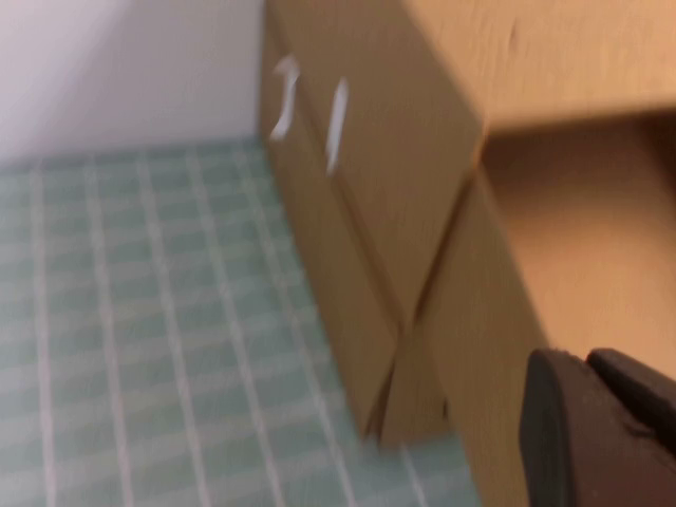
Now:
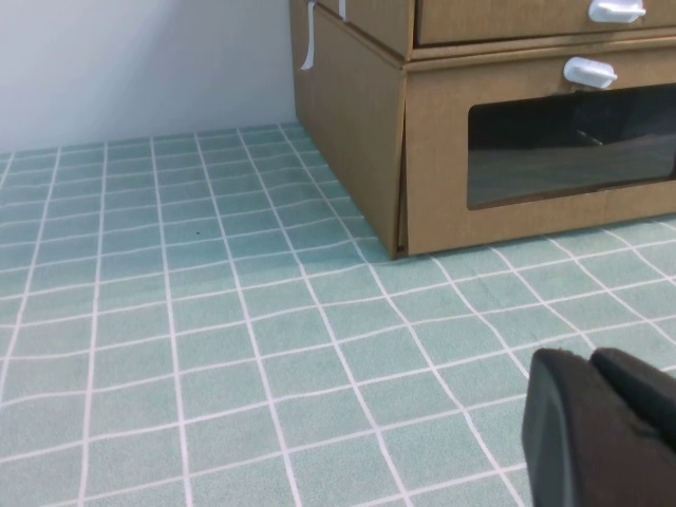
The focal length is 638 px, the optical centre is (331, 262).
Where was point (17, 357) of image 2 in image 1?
out of view
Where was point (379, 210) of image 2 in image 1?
[349, 380]
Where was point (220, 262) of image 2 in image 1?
[176, 432]
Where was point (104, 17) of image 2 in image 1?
[23, 36]
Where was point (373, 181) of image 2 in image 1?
[346, 348]
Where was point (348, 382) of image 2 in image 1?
out of view
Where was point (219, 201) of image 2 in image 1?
[171, 307]
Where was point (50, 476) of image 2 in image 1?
out of view
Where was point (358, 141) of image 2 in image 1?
[333, 288]
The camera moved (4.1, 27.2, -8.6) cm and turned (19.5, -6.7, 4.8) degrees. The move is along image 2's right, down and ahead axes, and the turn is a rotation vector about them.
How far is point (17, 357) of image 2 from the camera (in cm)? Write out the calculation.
Same point in image 1: out of view, so can't triangulate
Depth: about 39.2 cm
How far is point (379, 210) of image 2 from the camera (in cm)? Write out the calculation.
Same point in image 1: (349, 380)
Lens distortion: small
Corrected for the turn = (349, 380) rotated by (-19.5, 6.7, -4.8) degrees = (454, 627)
Disparity in y = 627 - 210 = 417 px
Pixels from centre = 627 - 262 = 365 px
Depth = (focal length * move down - pixels from centre * move ahead) / disparity = (638 * 27.2 - 365 * (-8.6)) / 417 = (17353.6 - (-3139)) / 417 = 20492.6 / 417 = 49.1 cm
